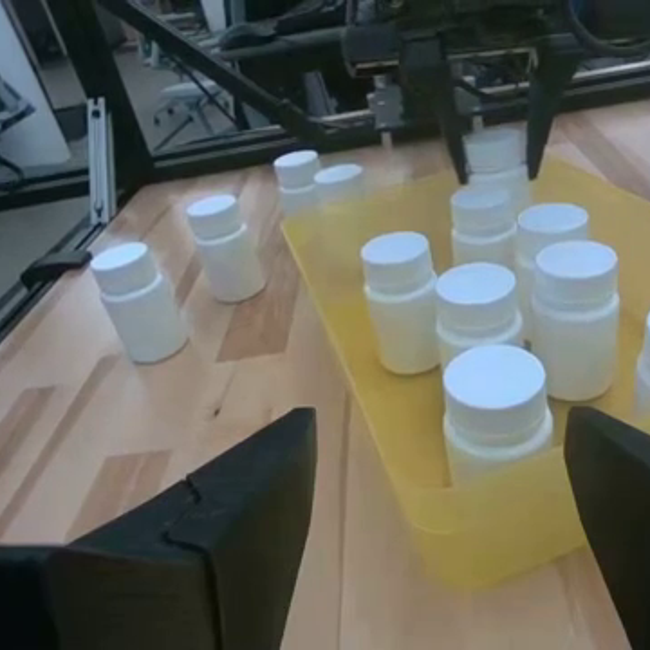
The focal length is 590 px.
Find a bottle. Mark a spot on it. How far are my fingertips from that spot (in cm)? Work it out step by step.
Where the fingertips would meet: pixel (445, 428), depth ≈ 10.9 cm
Bottle: pixel (575, 286), depth ≈ 25.4 cm
Forward = object depth - fingertip depth = 25.4 - 10.9 = 14.5 cm
Right of the fingertips ≈ 7.0 cm
Down from the fingertips ≈ -3.7 cm
Straight-line distance = sqrt(forward^2 + right^2 + down^2) = sqrt(14.5^2 + 7.0^2 + (-3.7)^2) = 16.5 cm
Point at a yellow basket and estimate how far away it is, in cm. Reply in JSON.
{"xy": [495, 526], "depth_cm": 19.6}
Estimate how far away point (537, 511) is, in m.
0.198
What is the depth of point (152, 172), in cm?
72.9
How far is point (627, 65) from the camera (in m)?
0.733
